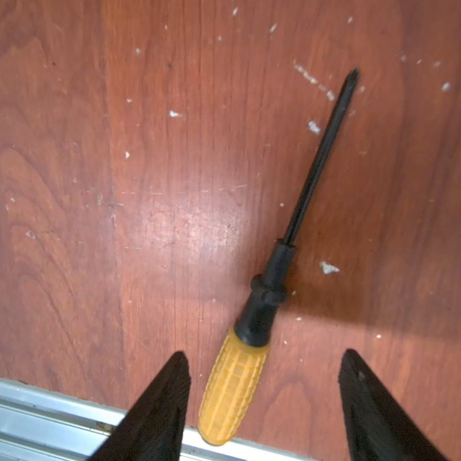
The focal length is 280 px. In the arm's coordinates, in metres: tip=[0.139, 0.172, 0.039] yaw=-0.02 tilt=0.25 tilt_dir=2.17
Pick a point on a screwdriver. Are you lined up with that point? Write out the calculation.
Screwdriver: pixel (240, 361)
Where the gripper would land: (271, 320)
Gap right in the picture ≈ -0.012 m
Gap up in the picture ≈ -0.014 m
Picture right, in the arm's axes = (cos(yaw), sin(yaw)) = (cos(-0.02), sin(-0.02)) = (1.000, -0.020)
Picture up, in the arm's axes = (-sin(yaw), cos(yaw)) = (0.020, 1.000)
Move = gap right × picture right + gap up × picture up = -0.012 × (1.000, -0.020) + (-0.014) × (0.020, 1.000) = (-0.012, -0.014) m
Target = tip + move = (0.139, 0.172) + (-0.012, -0.014) = (0.127, 0.158) m
Distance to move = √((-0.012)² + (-0.014)²) = 0.018 m
Lined up (within 0.02 m)? 0.018 < 0.02, so yes
